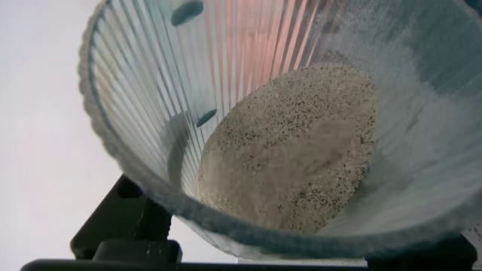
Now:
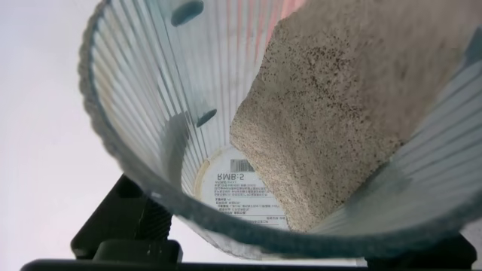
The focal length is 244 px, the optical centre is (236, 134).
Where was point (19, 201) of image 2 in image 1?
out of view
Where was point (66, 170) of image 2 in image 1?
out of view
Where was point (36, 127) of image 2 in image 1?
out of view
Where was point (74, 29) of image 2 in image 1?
out of view
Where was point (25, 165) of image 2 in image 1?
out of view
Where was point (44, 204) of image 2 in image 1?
out of view
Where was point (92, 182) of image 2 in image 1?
out of view
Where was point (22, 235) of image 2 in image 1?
out of view
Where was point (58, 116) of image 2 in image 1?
out of view
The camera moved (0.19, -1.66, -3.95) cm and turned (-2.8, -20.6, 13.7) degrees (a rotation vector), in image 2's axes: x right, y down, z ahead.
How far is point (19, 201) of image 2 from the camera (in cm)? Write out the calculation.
Same point in image 1: out of view, so can't triangulate
Depth by eye ≈ 31.3 cm
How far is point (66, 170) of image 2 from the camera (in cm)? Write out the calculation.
Same point in image 1: out of view, so can't triangulate
Depth by eye ≈ 31.7 cm
